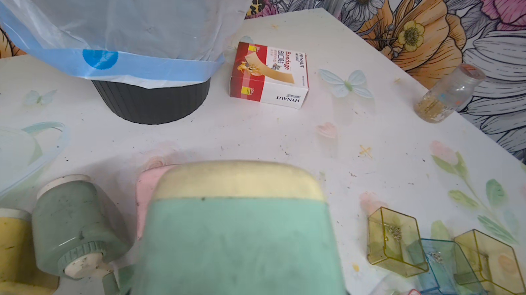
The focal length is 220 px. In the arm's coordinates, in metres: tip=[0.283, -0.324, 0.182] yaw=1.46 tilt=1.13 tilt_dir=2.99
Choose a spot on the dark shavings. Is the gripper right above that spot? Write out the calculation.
Dark shavings: at (285, 152)
Going straight down, the gripper lands at: (239, 263)
Gap right in the picture ~ 0.088 m
Gap up in the picture ~ 0.178 m
Picture right, in the arm's axes = (cos(yaw), sin(yaw)) = (cos(1.46), sin(1.46)) = (0.111, 0.994)
Picture up, in the arm's axes = (-sin(yaw), cos(yaw)) = (-0.994, 0.111)
Move = gap right * picture right + gap up * picture up = 0.088 * (0.111, 0.994) + 0.178 * (-0.994, 0.111) = (-0.167, 0.107) m
New position = tip + move = (0.283, -0.324) + (-0.167, 0.107) = (0.116, -0.217) m
Distance to move = sqrt((-0.167)**2 + 0.107**2) = 0.198 m
Lined up (within 0.02 m)? 0.198 >= 0.02, so no
